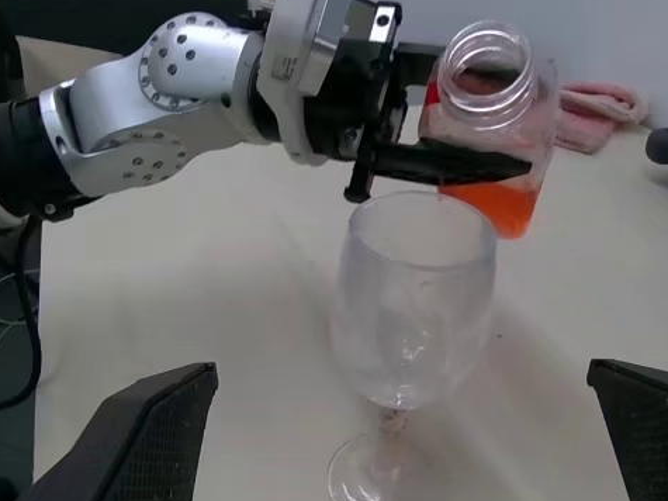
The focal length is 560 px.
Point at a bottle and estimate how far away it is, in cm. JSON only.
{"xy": [491, 99], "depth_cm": 23.3}
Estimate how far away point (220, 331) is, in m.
0.41
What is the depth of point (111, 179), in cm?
30.9
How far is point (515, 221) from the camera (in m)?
0.29
